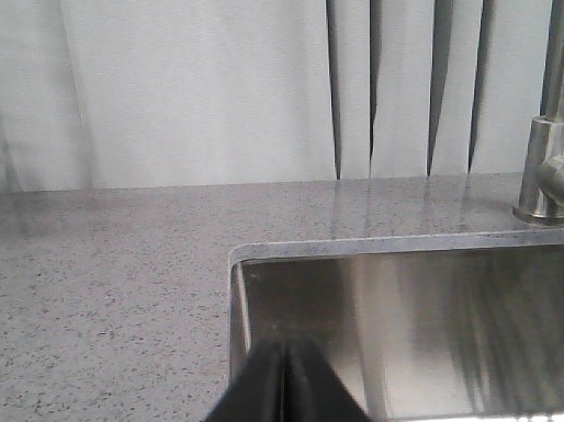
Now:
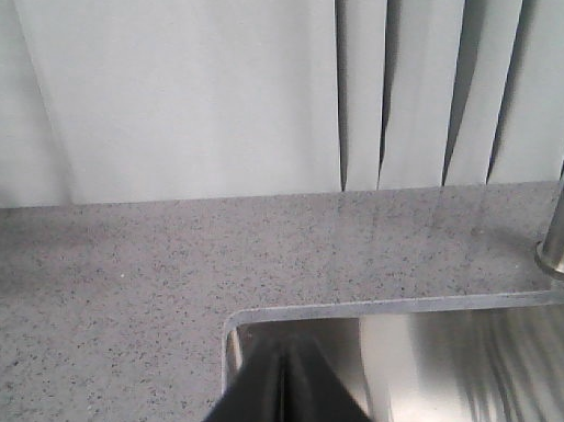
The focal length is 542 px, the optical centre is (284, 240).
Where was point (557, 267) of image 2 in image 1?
[534, 213]
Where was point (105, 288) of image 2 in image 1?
[121, 234]
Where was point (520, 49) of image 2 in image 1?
[485, 46]
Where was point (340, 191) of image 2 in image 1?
[336, 179]
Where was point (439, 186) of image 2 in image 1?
[425, 176]
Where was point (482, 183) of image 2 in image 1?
[464, 173]
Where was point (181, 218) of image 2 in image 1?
[191, 196]
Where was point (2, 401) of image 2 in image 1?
[24, 295]
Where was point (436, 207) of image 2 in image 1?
[422, 187]
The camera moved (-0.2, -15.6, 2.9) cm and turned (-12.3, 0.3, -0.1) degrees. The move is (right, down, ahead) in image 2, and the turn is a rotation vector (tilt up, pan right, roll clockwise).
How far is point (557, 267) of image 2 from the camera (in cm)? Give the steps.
In image 1: (534, 213)
Lens distortion: small
Without the rotation = (534, 213) rotated by (12.3, -0.3, 0.1) degrees = (539, 94)
Disparity in y = 94 - 267 = -173 px
Pixels from centre = 94 - 240 = -146 px
Depth = (focal length * move down - pixels from centre * move ahead) / disparity = (542 * (-15.6) - (-146) * 2.9) / (-173) = (-8455.2 - (-423.4)) / (-173) = -8031.8 / (-173) = 46.4 cm
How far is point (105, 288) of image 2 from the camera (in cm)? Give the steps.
In image 1: (121, 234)
Lens distortion: small
Without the rotation = (121, 234) rotated by (12.3, -0.3, 0.1) degrees = (114, 115)
Disparity in y = 115 - 288 = -173 px
Pixels from centre = 115 - 240 = -125 px
Depth = (focal length * move down - pixels from centre * move ahead) / disparity = (542 * (-15.6) - (-125) * 2.9) / (-173) = (-8455.2 - (-362.5)) / (-173) = -8092.7 / (-173) = 46.8 cm
